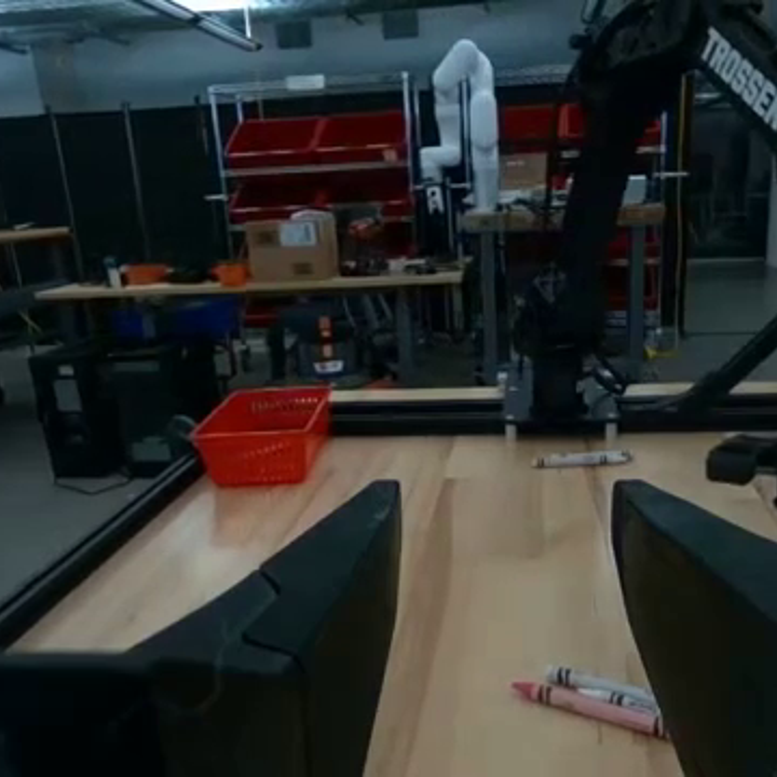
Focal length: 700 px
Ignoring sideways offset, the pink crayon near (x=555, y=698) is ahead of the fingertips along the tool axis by 0.196 meters.
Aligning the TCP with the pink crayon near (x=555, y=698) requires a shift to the right.
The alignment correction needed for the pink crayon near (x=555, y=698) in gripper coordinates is 0.040 meters to the right and 0.222 meters down.
